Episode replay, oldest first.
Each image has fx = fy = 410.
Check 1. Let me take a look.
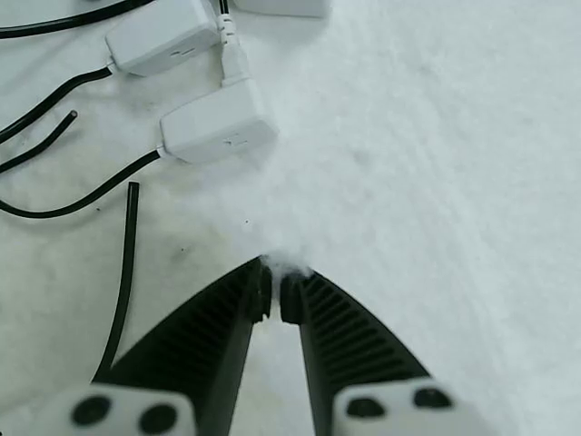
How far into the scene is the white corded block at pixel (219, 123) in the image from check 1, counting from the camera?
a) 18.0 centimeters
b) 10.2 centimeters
a)

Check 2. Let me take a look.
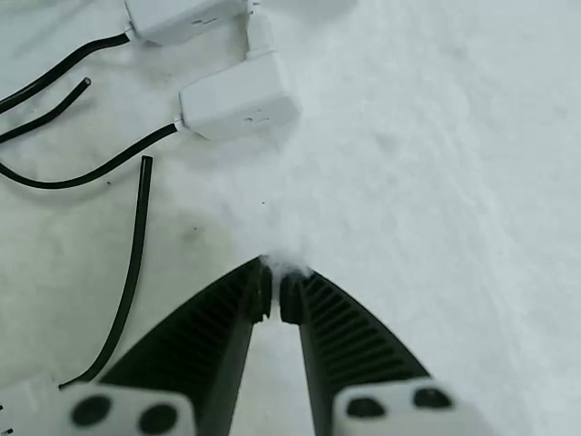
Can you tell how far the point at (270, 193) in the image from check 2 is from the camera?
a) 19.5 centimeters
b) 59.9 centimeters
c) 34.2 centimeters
a)

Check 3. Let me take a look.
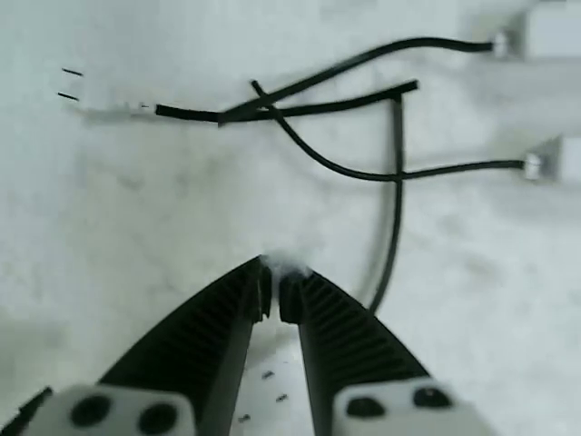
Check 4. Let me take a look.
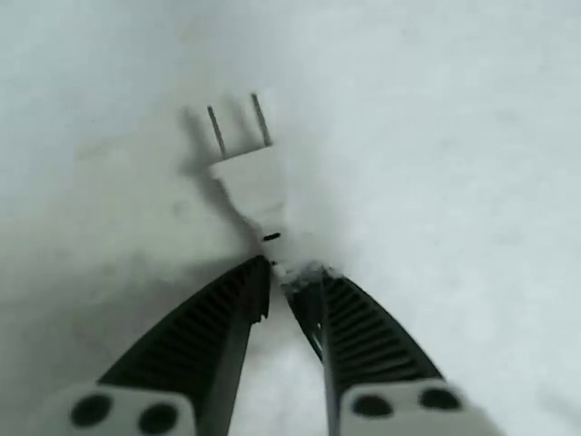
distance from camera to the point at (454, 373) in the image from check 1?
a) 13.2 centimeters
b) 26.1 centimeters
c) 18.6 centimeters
c)

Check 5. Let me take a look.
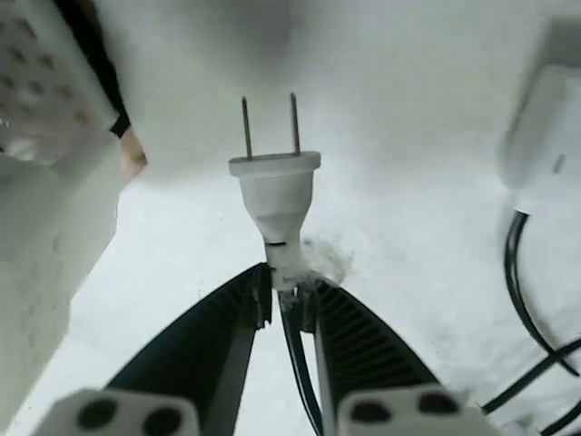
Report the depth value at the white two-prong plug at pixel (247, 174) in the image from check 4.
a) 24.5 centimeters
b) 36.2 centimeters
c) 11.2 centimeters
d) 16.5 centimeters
c)

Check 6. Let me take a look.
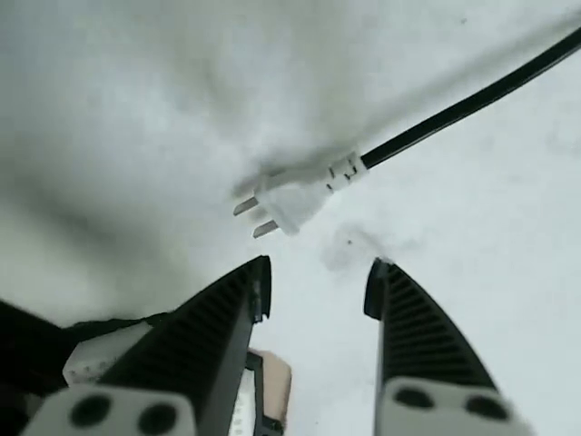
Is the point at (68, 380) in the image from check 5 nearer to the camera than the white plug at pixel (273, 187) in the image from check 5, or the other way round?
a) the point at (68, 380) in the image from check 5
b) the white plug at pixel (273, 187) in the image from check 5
b)

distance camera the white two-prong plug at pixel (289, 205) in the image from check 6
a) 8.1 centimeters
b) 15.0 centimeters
b)

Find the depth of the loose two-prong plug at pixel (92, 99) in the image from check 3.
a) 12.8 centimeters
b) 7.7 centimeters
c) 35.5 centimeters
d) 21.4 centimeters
d)

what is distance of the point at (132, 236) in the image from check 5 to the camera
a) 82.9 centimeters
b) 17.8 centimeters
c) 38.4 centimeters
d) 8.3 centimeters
b)

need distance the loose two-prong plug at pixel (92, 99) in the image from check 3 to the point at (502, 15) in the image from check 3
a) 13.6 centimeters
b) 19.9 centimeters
b)

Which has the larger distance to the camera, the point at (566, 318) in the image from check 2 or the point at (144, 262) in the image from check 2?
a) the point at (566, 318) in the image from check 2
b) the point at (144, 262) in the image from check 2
b)

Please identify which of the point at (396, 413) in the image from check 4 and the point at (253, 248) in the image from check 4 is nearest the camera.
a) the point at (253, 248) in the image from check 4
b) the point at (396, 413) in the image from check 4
b)

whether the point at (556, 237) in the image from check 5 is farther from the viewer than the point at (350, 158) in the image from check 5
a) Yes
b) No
a)

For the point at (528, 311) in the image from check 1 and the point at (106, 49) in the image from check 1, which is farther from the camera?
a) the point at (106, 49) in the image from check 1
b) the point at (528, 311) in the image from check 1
a)

